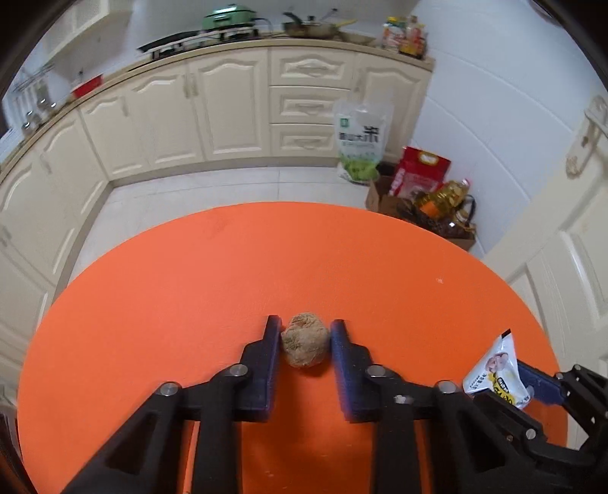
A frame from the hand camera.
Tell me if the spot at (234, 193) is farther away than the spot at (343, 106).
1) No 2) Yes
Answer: 2) Yes
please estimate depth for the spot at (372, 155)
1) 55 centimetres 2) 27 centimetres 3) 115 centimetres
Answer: 3) 115 centimetres
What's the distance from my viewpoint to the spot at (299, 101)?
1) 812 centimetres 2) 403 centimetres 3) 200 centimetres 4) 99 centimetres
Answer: 4) 99 centimetres
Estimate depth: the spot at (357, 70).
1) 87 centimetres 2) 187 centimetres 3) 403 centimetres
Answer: 1) 87 centimetres
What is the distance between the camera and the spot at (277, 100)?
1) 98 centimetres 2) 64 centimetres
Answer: 1) 98 centimetres
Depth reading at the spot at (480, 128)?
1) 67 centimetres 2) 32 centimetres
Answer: 1) 67 centimetres
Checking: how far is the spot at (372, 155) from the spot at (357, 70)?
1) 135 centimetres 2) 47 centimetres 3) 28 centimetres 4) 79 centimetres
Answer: 2) 47 centimetres
